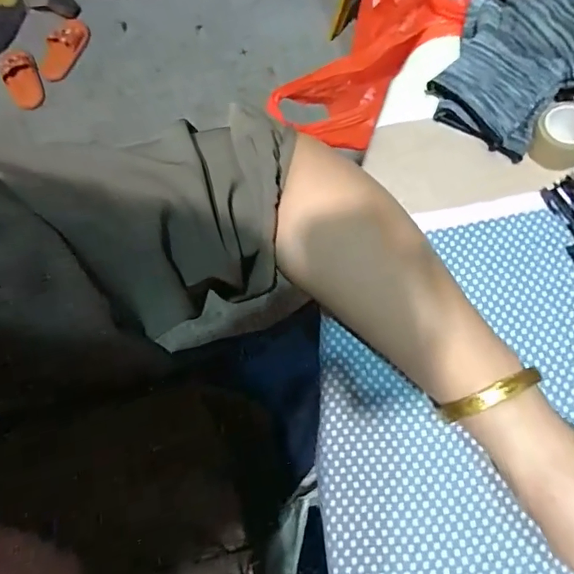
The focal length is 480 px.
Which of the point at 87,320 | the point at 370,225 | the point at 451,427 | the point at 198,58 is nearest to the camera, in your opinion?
the point at 87,320

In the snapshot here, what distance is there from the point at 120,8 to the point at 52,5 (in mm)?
222

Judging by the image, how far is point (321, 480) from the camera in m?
0.28

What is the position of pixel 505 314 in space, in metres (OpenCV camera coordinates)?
(0.134, 0.016, 0.293)

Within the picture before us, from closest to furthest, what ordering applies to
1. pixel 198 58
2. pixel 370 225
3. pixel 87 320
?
1. pixel 87 320
2. pixel 370 225
3. pixel 198 58

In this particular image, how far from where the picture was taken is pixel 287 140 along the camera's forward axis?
0.906 ft

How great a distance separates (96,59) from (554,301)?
5.454 ft

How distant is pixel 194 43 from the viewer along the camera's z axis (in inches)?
56.49

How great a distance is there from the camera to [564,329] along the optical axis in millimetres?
287

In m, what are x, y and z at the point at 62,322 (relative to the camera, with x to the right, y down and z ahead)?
(-0.094, 0.014, 0.206)

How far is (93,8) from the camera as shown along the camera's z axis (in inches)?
59.94

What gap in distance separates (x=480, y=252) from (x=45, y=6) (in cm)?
175.5

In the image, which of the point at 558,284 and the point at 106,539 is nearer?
the point at 106,539

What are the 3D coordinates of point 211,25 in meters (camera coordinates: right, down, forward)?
(-0.235, -0.819, 1.423)

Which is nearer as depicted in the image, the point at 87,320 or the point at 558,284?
the point at 87,320

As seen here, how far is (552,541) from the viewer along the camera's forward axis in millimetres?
214

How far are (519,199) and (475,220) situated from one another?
0.03 meters

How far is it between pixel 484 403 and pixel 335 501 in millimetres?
104

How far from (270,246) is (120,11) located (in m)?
1.61

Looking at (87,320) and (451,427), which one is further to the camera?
(451,427)

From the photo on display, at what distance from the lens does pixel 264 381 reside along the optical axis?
0.53 meters

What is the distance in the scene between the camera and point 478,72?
0.31 m

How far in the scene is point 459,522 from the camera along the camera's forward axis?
10.56 inches
